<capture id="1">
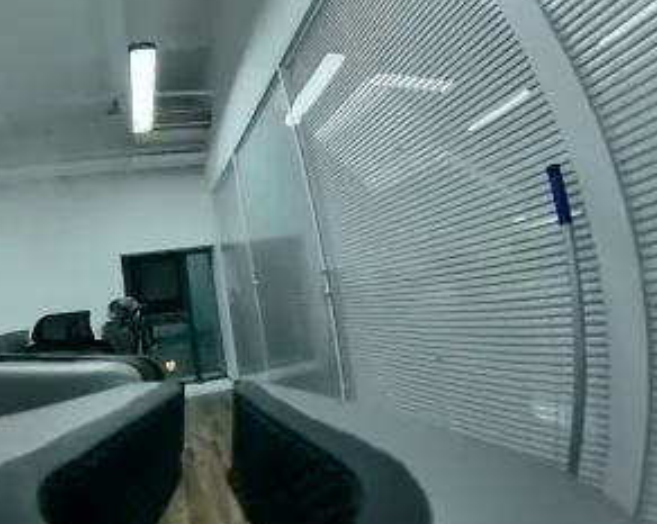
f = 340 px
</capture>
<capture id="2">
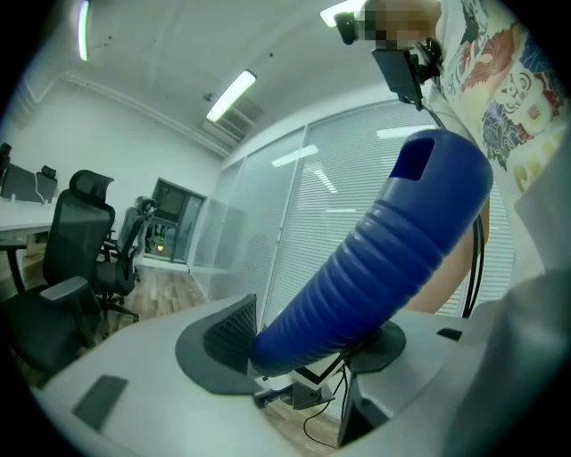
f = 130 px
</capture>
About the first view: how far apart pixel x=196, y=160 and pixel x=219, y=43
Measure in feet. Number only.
5.1
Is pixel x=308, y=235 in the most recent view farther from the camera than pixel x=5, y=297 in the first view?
No.
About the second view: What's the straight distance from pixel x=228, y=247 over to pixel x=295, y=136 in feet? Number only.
5.2
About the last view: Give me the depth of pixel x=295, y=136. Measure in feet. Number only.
4.5
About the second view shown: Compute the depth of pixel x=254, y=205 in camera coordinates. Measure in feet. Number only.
4.8
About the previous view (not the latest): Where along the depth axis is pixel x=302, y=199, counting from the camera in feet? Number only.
6.2
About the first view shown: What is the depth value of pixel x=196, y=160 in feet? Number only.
12.5
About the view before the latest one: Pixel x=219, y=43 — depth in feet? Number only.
8.7
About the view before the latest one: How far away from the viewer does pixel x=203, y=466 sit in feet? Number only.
6.9
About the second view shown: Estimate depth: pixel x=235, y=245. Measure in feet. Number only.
5.0
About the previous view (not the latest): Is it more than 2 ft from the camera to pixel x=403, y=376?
Yes.
